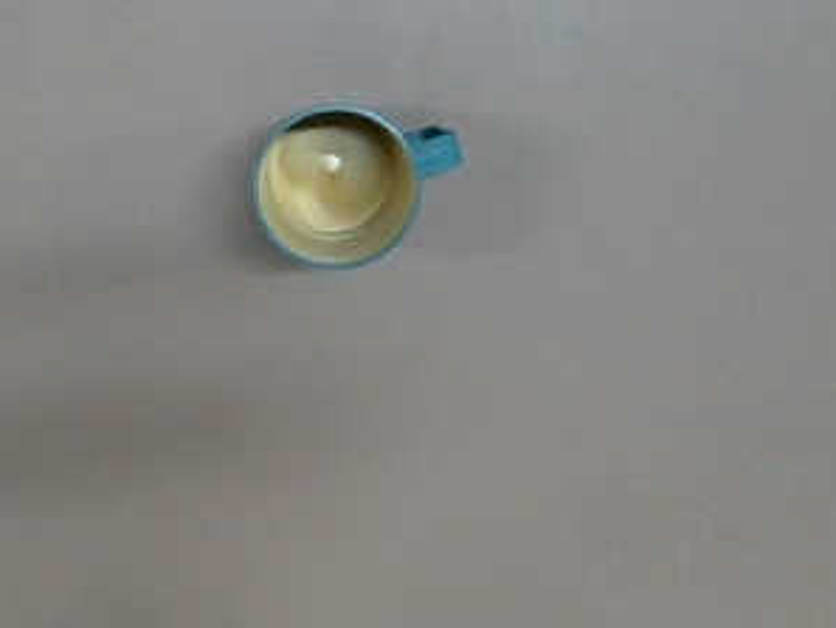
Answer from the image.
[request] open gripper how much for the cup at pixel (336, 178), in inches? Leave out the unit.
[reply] 3.6
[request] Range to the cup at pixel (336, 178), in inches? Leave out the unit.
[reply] 24.1
